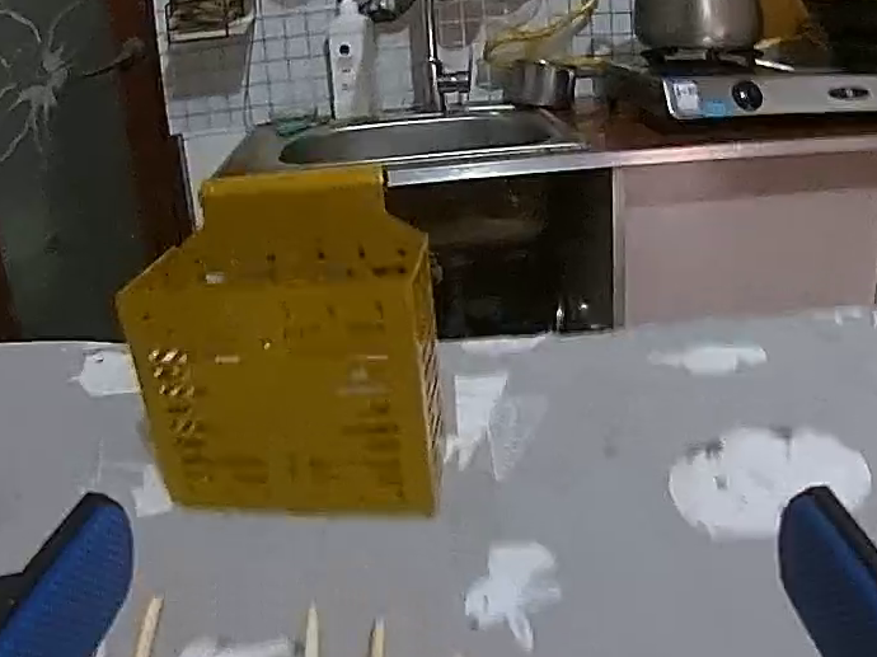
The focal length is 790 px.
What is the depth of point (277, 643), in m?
0.306
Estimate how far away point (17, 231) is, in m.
1.673
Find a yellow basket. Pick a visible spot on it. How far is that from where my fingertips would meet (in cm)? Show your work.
Where the fingertips would meet: pixel (457, 480), depth: about 12.9 cm
Yellow basket: pixel (282, 338), depth: about 36.3 cm
Ahead = object depth - fingertip depth = 36.3 - 12.9 = 23.4 cm
Right of the fingertips: about -8.1 cm
Down from the fingertips: about -0.1 cm
Total distance = sqrt(ahead^2 + right^2 + down^2) = sqrt(23.4^2 + (-8.1)^2 + (-0.1)^2) = 24.8 cm
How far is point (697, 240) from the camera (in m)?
1.243
